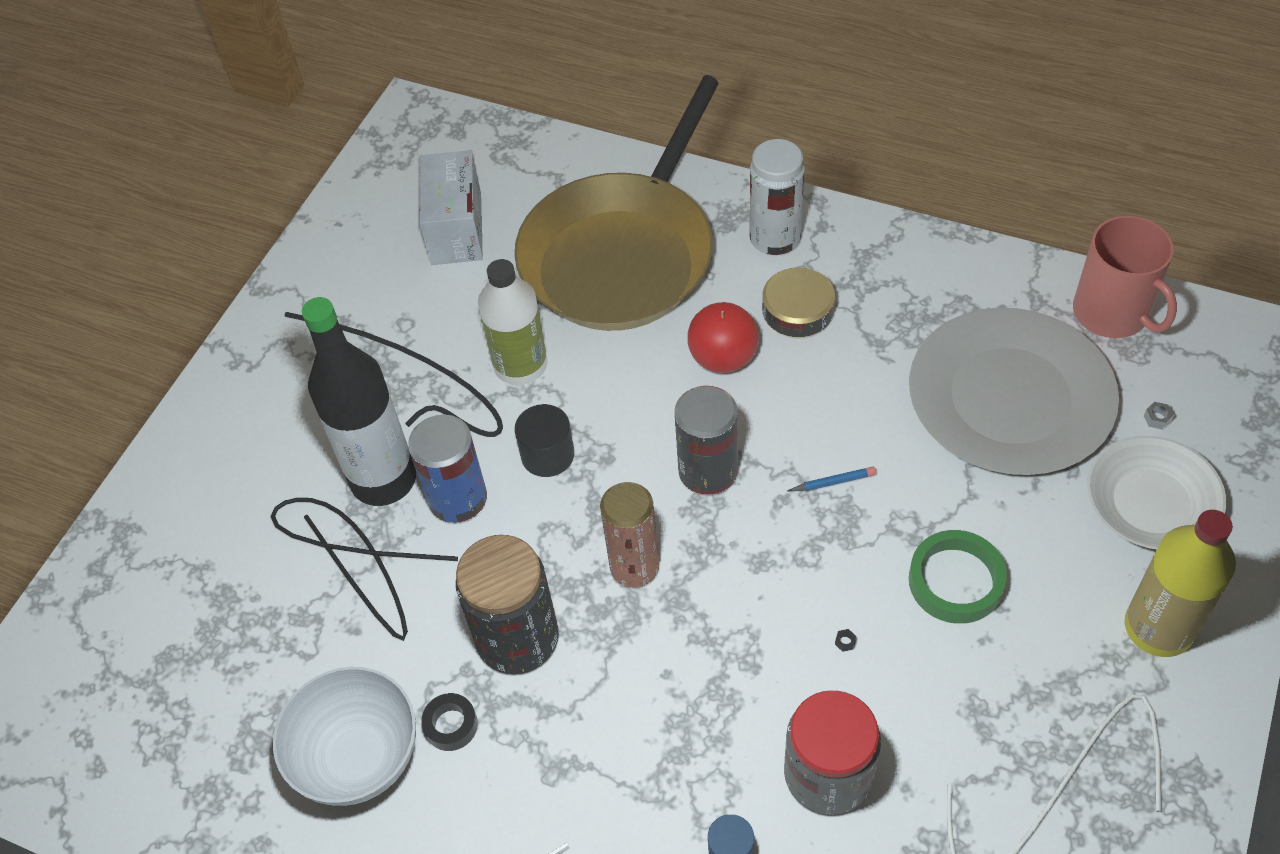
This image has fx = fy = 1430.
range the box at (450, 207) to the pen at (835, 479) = 1.9 ft
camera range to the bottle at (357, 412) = 4.7 ft
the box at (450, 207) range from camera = 5.7 ft
